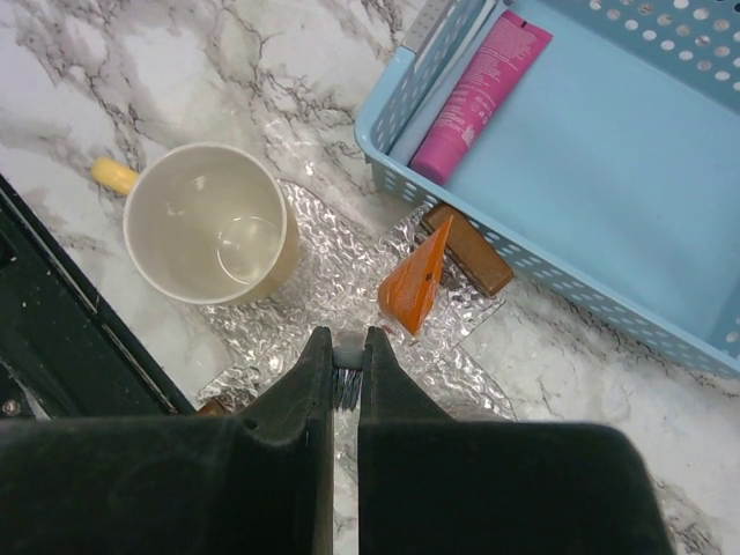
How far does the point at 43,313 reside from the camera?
1.048ft

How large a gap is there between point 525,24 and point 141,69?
0.958ft

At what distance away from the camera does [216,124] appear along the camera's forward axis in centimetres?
33.4

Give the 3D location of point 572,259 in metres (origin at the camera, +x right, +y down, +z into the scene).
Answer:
(0.145, -0.015, 0.328)

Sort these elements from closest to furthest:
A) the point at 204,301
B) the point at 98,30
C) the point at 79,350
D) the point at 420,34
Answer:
the point at 204,301
the point at 420,34
the point at 79,350
the point at 98,30

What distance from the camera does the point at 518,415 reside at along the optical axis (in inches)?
12.60

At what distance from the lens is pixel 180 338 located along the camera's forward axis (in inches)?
12.60

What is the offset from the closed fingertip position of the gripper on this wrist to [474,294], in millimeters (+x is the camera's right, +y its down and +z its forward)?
(63, -12, 110)

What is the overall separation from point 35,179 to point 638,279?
1.467 ft

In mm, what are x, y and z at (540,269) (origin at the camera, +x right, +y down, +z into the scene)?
(106, -7, 287)

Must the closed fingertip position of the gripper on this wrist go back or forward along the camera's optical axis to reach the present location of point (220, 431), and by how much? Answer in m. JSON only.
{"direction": "back", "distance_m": 0.109}

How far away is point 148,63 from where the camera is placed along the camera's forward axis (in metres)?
0.337

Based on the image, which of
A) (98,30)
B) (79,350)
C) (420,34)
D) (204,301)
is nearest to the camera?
(204,301)

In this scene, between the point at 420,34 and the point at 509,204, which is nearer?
the point at 420,34

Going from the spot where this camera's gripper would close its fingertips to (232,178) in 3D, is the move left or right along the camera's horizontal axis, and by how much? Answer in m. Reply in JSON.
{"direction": "left", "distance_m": 0.075}

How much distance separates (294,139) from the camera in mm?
334

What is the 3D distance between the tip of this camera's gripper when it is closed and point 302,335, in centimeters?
17.5

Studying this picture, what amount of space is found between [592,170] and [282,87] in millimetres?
239

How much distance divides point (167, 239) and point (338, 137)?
0.149 meters

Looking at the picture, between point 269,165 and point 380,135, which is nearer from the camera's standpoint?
point 380,135

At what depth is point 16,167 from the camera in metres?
0.328

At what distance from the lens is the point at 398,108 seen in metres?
0.282

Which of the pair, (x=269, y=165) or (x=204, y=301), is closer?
(x=204, y=301)

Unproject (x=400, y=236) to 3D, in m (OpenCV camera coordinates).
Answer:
(0.016, -0.025, 0.261)

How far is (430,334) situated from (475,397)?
0.296 ft

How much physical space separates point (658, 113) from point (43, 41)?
0.468 metres

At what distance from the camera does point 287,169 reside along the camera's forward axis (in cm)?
33.2
